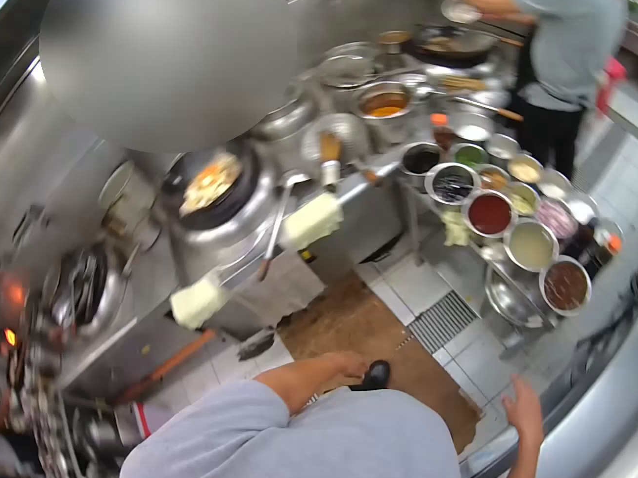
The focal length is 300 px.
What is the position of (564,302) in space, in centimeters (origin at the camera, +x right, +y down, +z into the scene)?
(61.9, 17.2, 56.6)

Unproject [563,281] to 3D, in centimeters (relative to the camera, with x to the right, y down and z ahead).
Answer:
(62.4, 11.7, 58.1)

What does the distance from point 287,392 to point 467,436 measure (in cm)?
128.7

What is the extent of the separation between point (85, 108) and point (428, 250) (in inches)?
87.21

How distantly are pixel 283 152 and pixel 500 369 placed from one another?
1.510 metres

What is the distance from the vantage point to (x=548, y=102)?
828 millimetres

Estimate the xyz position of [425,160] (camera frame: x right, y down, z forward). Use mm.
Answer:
(399, -300, 1061)

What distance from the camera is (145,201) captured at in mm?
1444

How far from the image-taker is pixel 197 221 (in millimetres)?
1148

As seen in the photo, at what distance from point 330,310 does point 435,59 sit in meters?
1.564

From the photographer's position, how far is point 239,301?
3.560 ft

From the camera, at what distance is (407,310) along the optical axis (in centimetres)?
157.1

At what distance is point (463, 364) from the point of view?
1323mm

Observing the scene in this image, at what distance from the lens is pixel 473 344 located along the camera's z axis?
131.8cm

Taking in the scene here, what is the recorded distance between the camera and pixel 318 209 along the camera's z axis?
1052 millimetres

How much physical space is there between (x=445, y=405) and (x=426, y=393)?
0.394 feet

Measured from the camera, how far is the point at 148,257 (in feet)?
4.251

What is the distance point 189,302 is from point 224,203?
407 mm
